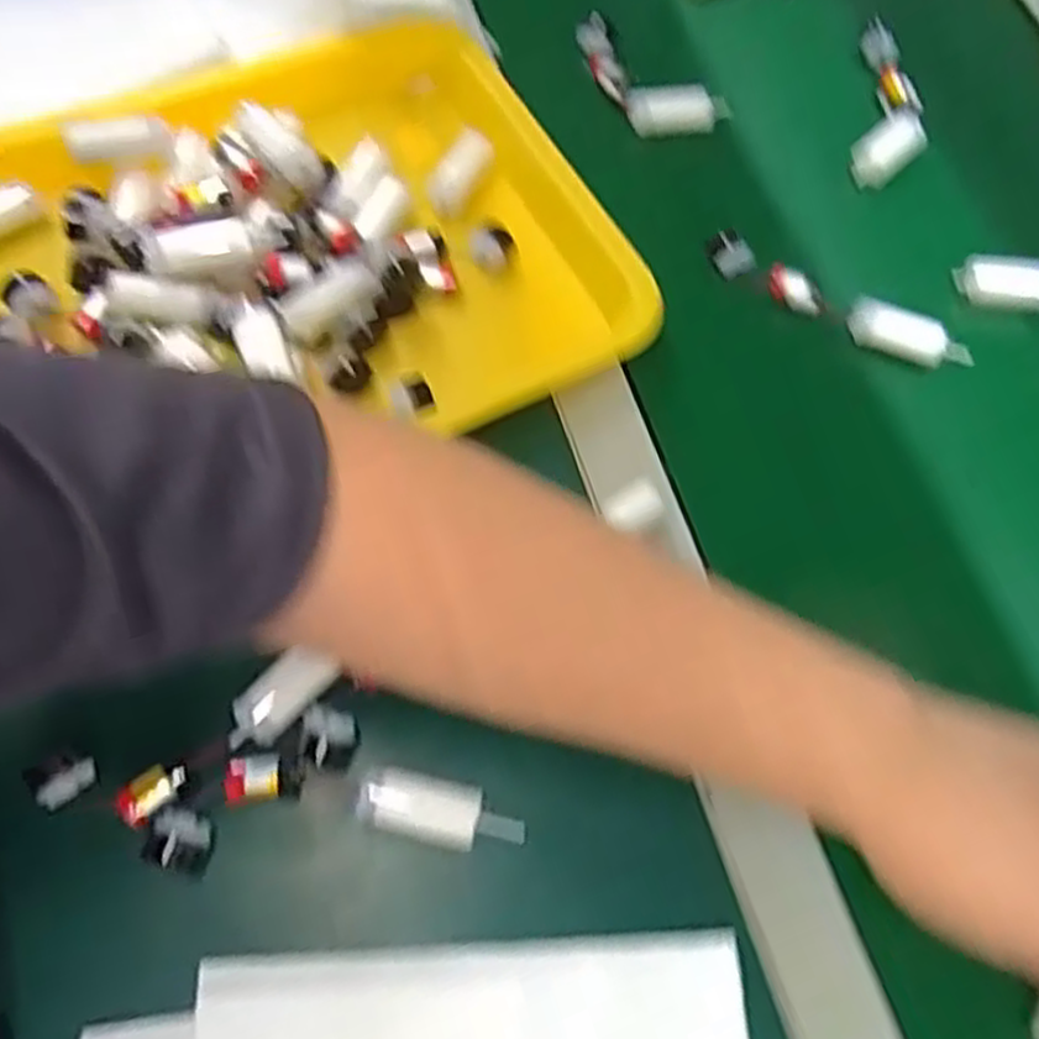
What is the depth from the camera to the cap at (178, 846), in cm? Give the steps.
Edge pixels: (143, 841), (216, 841)
Real span across the view ~ 2.8 cm
Apparent span = 216 - 143 = 73 px
Focal length ~ 920 px
Depth = focal length * real span / apparent span = 920 * 2.8 / 73 = 35.3 cm
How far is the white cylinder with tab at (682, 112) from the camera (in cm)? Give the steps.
Edge pixels: (625, 114), (727, 108)
Real span across the view ~ 6.4 cm
Apparent span = sqrt((727 - 625)**2 + (114 - 108)**2) = 102 px
Depth = focal length * real span / apparent span = 920 * 6.4 / 102 = 57.7 cm
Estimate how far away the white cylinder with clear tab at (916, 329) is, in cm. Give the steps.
Edge pixels: (846, 315), (972, 359)
Real span across the view ~ 7.4 cm
Apparent span = sqrt((972 - 846)**2 + (359 - 315)**2) = 133 px
Depth = focal length * real span / apparent span = 920 * 7.4 / 133 = 51.2 cm
